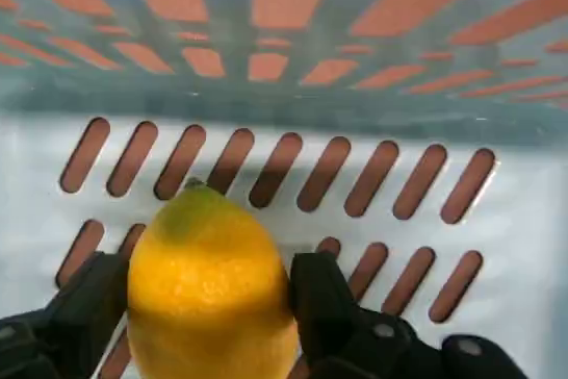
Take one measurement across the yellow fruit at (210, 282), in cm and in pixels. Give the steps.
Actual size ≈ 5.1 cm
Edge pixels: (127, 282), (287, 282)
Apparent size = 287 - 127 = 160 px
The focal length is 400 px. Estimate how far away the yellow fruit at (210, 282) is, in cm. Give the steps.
Distance = focal length × actual size / apparent size = 400 × 5.1 / 160 = 12.7 cm
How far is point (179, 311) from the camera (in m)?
0.12
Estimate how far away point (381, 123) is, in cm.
17.9
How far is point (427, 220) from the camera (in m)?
0.18
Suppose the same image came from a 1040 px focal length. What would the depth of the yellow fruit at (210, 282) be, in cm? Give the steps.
Distance = focal length × actual size / apparent size = 1040 × 5.1 / 160 = 33.1 cm
